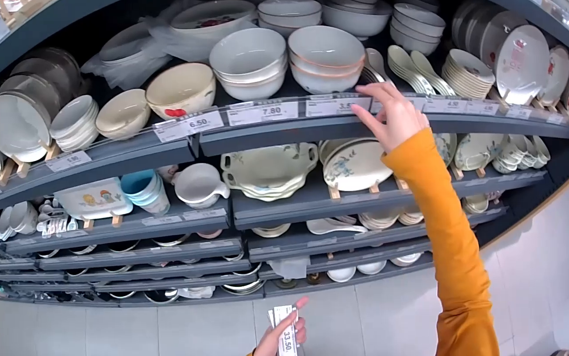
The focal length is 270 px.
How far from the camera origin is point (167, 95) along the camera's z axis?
40.3 centimetres

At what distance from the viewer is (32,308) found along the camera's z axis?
3.981ft

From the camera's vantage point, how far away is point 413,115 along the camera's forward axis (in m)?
0.317

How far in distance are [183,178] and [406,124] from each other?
52.0 centimetres

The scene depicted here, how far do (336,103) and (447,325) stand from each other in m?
0.360

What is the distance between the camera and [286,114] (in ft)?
1.287

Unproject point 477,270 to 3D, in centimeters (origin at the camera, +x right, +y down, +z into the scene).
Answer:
(27.2, 11.2, 28.9)

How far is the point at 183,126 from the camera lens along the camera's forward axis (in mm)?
371

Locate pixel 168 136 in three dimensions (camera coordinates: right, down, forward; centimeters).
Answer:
(-17.2, -6.6, 38.0)

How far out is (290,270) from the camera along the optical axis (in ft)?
3.472

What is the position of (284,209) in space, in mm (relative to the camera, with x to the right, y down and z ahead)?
(1, 75, 649)

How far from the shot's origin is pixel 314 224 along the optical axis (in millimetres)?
909

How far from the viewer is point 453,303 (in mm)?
307

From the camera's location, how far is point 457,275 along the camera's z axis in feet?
0.972
